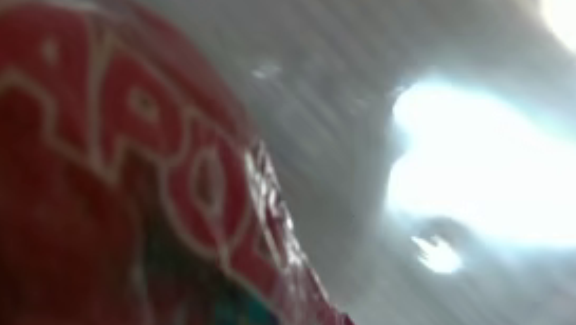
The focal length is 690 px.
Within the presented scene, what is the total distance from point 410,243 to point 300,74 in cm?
6.0

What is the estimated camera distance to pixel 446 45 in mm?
197

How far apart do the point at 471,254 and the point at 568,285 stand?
1.23 inches

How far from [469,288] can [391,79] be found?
0.220 ft

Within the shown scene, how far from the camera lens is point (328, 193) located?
203mm

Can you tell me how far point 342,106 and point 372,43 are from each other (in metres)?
0.02

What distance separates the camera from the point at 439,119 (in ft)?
0.65

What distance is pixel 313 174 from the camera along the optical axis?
0.20 meters

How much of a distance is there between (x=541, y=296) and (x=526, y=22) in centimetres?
8.1

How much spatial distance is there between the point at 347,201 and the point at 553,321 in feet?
0.24

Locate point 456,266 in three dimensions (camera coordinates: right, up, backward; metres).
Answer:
(0.051, -0.032, -0.205)

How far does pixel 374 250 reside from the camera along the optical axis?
20.5 cm

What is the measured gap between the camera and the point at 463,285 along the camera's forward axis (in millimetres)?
205

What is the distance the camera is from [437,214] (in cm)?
20.3

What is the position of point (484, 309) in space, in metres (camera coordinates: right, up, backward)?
(0.060, -0.045, -0.206)

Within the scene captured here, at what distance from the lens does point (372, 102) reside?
0.655 ft

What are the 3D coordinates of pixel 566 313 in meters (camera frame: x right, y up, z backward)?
(0.085, -0.046, -0.205)

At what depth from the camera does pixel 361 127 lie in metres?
0.20
